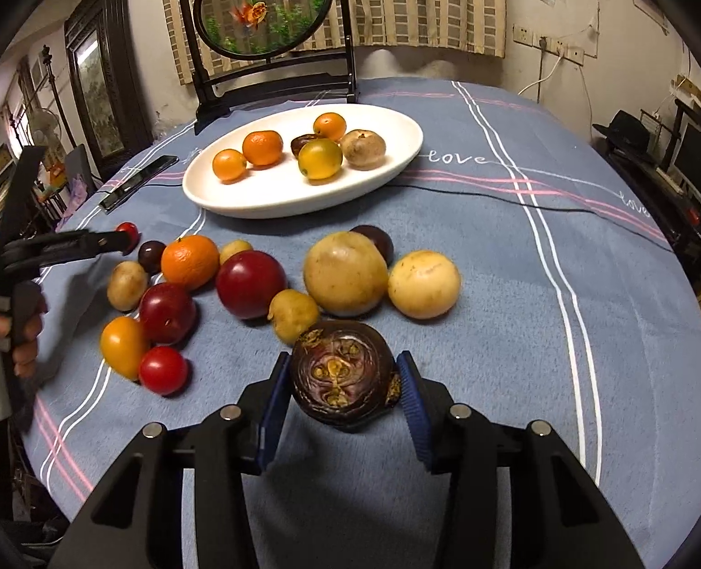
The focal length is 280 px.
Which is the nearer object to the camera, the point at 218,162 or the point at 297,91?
the point at 218,162

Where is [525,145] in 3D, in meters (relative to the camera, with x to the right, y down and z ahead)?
(0.226, -0.181, 0.278)

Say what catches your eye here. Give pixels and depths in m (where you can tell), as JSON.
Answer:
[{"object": "dark purple mangosteen", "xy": [344, 376], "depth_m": 0.100}, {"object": "white oval plate", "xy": [278, 196]}, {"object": "red plum", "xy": [251, 285], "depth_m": 0.141}, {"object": "dark wooden stand", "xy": [274, 87], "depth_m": 0.472}]

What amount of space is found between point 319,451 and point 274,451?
45mm

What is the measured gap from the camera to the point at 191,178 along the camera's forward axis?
246 mm

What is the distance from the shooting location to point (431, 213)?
0.673 feet

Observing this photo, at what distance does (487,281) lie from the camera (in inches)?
6.32

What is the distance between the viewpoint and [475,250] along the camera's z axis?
7.01 inches

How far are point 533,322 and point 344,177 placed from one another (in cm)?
19.8

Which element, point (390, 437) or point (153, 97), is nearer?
point (390, 437)

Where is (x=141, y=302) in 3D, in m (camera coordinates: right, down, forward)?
(-0.129, 0.011, 0.137)

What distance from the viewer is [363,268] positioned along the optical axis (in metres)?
0.135

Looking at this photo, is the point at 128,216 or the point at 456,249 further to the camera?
the point at 128,216

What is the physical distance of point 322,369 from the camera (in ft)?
0.335

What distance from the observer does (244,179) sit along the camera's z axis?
0.270 metres

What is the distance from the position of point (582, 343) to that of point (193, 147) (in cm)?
58.1

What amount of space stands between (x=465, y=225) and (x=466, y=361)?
4.27 inches

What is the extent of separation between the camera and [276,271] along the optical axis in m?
0.150
